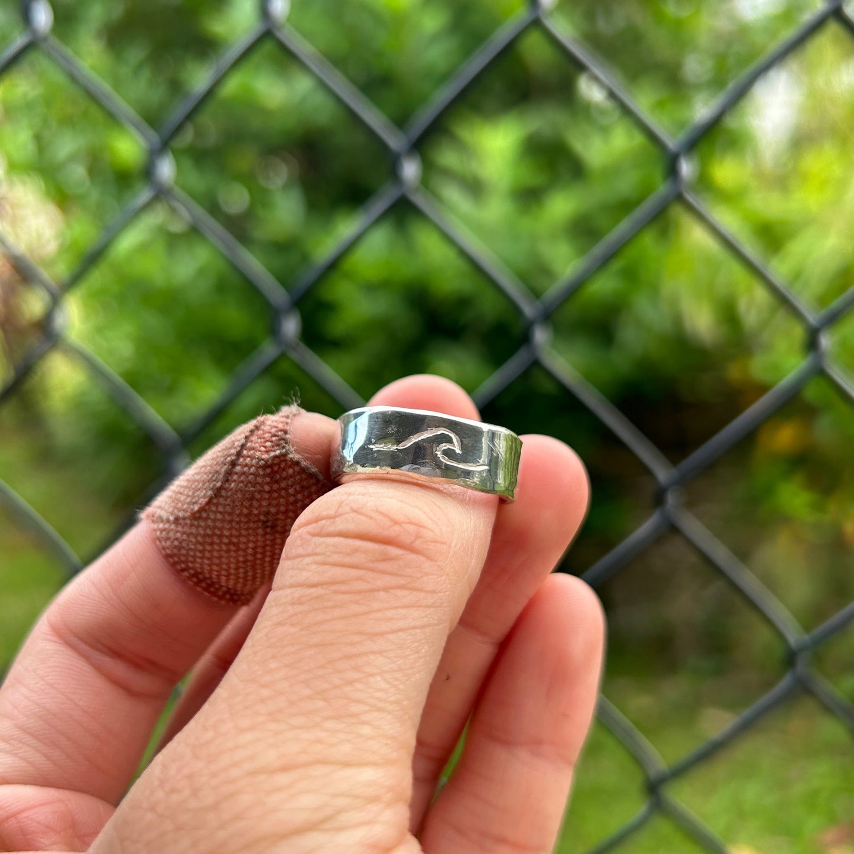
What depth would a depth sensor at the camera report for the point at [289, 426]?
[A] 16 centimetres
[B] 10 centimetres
[A]
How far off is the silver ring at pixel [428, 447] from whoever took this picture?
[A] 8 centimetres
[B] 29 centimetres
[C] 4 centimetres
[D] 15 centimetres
[D]
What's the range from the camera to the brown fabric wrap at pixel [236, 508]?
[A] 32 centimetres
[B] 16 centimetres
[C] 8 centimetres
[B]
